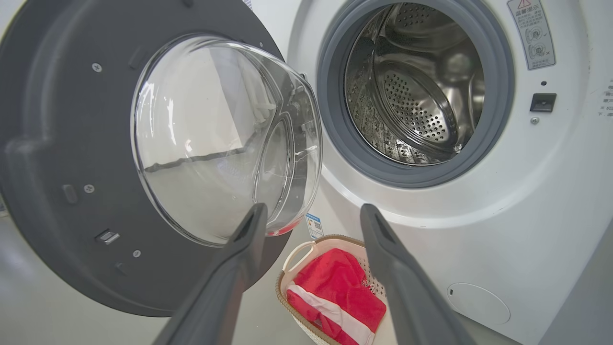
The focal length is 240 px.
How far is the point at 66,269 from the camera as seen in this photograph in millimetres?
173

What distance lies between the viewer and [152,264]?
223mm

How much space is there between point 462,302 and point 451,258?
0.348ft

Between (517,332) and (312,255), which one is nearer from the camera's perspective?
(517,332)

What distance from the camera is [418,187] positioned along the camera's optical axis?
0.426 m

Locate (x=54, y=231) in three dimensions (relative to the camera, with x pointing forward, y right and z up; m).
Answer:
(0.165, -0.185, -0.045)

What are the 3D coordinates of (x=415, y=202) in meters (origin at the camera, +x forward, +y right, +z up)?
(0.446, 0.213, -0.060)

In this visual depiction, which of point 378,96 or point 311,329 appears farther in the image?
point 378,96

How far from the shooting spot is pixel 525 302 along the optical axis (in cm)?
34.7

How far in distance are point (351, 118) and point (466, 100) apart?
12.62 inches

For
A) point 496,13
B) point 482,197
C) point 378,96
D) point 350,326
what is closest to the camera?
point 496,13

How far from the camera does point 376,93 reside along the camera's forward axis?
67.9cm

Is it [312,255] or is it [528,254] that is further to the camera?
[312,255]

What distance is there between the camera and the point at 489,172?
0.327 m

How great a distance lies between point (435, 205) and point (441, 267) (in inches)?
4.97

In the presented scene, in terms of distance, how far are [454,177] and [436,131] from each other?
34.8 cm

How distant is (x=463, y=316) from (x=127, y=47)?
2.216 ft

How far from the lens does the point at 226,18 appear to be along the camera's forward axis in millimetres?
293

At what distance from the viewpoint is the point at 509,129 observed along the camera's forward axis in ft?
0.950

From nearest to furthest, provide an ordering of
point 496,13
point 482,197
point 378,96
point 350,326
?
1. point 496,13
2. point 482,197
3. point 350,326
4. point 378,96

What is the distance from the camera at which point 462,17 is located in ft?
0.897

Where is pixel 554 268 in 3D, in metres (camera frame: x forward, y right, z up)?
(0.297, 0.340, -0.132)

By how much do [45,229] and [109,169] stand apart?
0.059 meters
